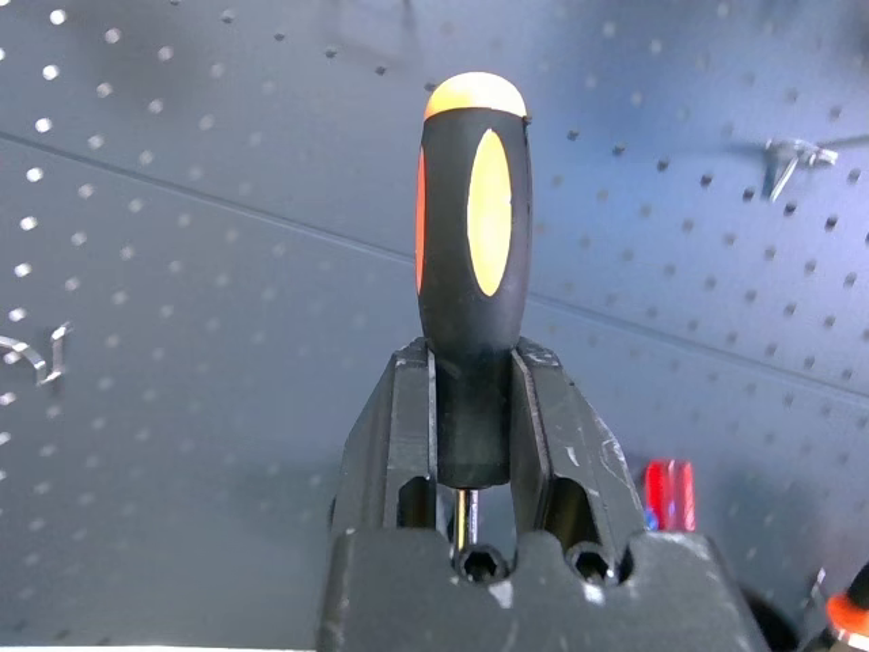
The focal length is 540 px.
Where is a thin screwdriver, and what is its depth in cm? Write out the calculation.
Position in the image: (474, 219)
Opposite edges: (421, 311), (523, 311)
Size in pixels = 523 - 421 = 102 px
Real size: about 2.2 cm
Distance from the camera = focal length * real size / size in pixels = 540 * 2.2 / 102 = 11.6 cm
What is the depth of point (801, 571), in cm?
32.9
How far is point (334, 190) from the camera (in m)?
0.270
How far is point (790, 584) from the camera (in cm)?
33.1
